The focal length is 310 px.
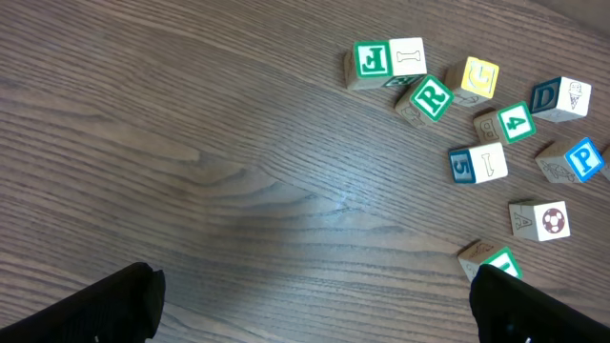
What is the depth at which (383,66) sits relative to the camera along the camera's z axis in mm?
246

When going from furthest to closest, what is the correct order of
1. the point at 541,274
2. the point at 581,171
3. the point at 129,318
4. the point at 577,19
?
1. the point at 577,19
2. the point at 541,274
3. the point at 581,171
4. the point at 129,318

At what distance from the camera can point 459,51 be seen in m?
0.290

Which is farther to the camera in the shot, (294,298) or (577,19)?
(577,19)

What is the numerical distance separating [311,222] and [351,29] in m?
0.176

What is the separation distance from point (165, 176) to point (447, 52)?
0.275 metres

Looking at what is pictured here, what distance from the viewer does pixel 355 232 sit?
268 millimetres

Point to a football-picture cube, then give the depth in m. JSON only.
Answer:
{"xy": [552, 220], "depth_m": 0.260}

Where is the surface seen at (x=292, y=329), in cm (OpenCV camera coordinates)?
(-1.1, 13.1, 25.7)

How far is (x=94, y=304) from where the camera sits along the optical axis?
2.90 inches

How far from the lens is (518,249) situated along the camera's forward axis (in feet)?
0.945

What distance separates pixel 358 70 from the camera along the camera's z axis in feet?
0.799

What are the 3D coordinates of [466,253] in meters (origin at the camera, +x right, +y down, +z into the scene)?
(0.143, 0.073, 0.274)

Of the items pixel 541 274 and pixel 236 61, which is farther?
pixel 541 274

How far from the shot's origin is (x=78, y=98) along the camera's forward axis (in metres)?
0.243

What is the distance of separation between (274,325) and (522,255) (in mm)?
238

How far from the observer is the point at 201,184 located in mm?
253

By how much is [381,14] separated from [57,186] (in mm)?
308
